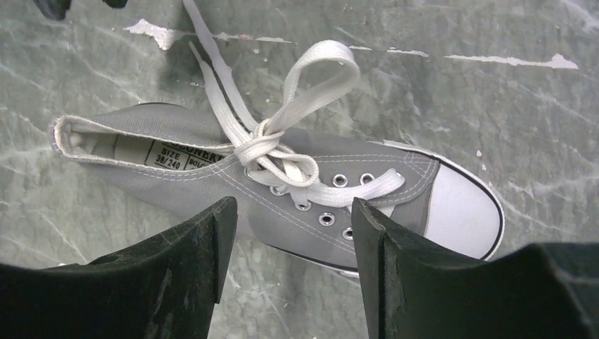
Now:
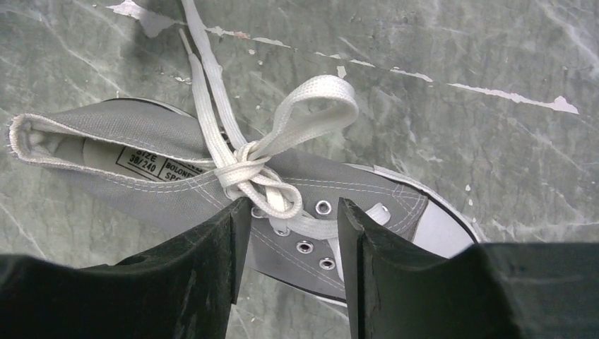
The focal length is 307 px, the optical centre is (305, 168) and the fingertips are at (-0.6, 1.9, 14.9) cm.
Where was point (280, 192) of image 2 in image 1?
[297, 166]
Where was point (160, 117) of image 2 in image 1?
[180, 113]
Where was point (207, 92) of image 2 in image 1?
[219, 89]
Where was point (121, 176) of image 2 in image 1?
[150, 168]
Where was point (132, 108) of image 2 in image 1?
[155, 108]
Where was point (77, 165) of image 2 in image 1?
[112, 160]
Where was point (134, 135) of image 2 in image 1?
[159, 129]
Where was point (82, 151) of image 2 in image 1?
[114, 155]
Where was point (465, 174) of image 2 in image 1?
[474, 140]
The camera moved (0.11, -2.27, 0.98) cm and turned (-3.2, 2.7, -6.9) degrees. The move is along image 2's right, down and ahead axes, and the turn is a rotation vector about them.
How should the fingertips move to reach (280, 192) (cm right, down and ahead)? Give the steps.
In image 1: (297, 166)
Lens distortion: small
Corrected for the turn = (297, 166) rotated by (3.2, -2.7, 6.9) degrees = (284, 147)
Disparity in y = 147 - 192 = -45 px
Pixels from centre = 147 - 168 = -21 px
Depth = (focal length * move down - pixels from centre * move ahead) / disparity = (307 * (-2.27) - (-21) * 0.98) / (-45) = (-696.89 - (-20.58)) / (-45) = -676.31 / (-45) = 15.0 cm
Right of the camera = (x - centre x) * depth / focal length = (280 - 305) * 15.0 / 307 = -1.2 cm
Down from the camera = (y - centre y) * depth / focal length = (192 - 168) * 15.0 / 307 = 1.2 cm
From the fingertips = (right, down, depth) - fingertips = (-1.2, 1.2, 15.0) - (-0.6, 1.9, 14.9) = (-0.6, -0.7, 0.1) cm
Between the fingers? maybe
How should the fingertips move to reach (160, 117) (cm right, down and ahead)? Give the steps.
In image 1: (180, 113)
Lens distortion: small
Corrected for the turn = (180, 113) rotated by (3.2, -2.7, 6.9) degrees = (170, 78)
Disparity in y = 78 - 117 = -39 px
Pixels from centre = 78 - 168 = -90 px
Depth = (focal length * move down - pixels from centre * move ahead) / disparity = (307 * (-2.27) - (-90) * 0.98) / (-39) = (-696.89 - (-88.2)) / (-39) = -608.69 / (-39) = 15.6 cm
Right of the camera = (x - centre x) * depth / focal length = (160 - 305) * 15.6 / 307 = -7.4 cm
Down from the camera = (y - centre y) * depth / focal length = (117 - 168) * 15.6 / 307 = -2.6 cm
From the fingertips = (right, down, depth) - fingertips = (-7.4, -2.6, 15.6) - (-0.6, 1.9, 14.9) = (-6.8, -4.5, 0.7) cm
Between the fingers? no
